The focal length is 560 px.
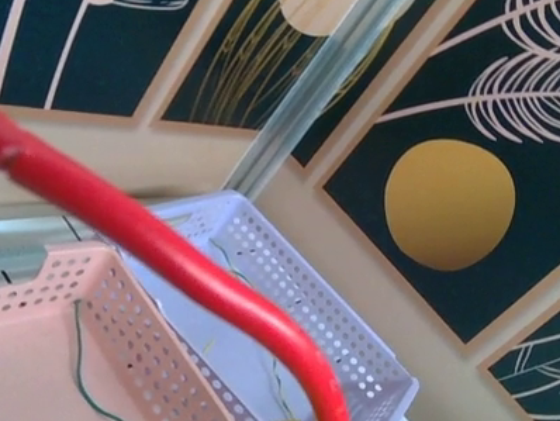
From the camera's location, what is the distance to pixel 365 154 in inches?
31.90

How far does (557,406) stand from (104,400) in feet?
1.799

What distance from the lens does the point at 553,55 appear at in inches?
26.08

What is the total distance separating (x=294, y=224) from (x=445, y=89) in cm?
30.1

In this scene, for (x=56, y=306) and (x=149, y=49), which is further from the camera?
(x=149, y=49)

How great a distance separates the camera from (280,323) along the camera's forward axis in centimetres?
5.5

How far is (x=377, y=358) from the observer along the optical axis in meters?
0.670

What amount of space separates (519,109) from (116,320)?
533 mm

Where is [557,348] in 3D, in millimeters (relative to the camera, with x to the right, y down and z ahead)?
(350, 173, 675)

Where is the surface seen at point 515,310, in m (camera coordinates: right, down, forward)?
(0.305, 0.129, 0.702)

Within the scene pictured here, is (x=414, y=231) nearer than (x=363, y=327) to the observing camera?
No

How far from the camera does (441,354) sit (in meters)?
0.756

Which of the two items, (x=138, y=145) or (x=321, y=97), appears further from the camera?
(x=321, y=97)

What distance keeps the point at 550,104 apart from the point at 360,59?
0.265 m

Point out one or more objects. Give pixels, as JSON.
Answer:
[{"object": "red cable", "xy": [132, 223]}]

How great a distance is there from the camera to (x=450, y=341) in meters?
0.749

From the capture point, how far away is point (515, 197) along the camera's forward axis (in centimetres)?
69.6

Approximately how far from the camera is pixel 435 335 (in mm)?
760
